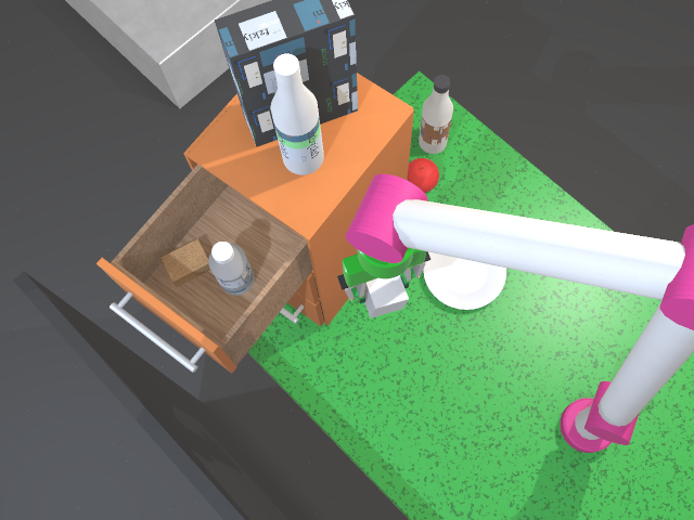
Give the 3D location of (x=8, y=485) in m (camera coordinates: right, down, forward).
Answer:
(-0.994, 0.663, 2.229)

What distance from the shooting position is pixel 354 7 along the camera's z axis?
9.033 feet

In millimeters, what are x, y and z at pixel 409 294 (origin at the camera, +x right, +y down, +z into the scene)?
(124, 68, 1517)

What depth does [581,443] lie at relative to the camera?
4.515 ft

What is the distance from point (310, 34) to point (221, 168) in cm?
26.9

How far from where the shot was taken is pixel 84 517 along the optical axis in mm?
2193

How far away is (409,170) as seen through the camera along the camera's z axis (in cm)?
154.5

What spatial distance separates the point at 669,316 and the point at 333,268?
64.1 centimetres

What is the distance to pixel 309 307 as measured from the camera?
139.8 centimetres

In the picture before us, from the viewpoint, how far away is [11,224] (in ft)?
8.230

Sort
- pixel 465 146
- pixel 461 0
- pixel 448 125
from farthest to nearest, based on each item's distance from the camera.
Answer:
1. pixel 461 0
2. pixel 465 146
3. pixel 448 125

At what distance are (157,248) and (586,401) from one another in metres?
0.817

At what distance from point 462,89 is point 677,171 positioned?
0.760 meters

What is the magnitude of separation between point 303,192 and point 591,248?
463 millimetres

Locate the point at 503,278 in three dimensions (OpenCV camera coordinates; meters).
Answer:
(0.310, 0.038, 1.504)

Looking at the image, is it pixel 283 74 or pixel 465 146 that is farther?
pixel 465 146

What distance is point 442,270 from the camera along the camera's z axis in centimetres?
152.7

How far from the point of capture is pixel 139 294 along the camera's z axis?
41.21 inches

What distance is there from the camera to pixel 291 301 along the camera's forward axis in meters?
1.476

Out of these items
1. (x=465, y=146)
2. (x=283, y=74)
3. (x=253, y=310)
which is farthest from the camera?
(x=465, y=146)

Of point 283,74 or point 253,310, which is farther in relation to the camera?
point 253,310

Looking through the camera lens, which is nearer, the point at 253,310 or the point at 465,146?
the point at 253,310

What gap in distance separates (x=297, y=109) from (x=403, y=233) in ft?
0.701
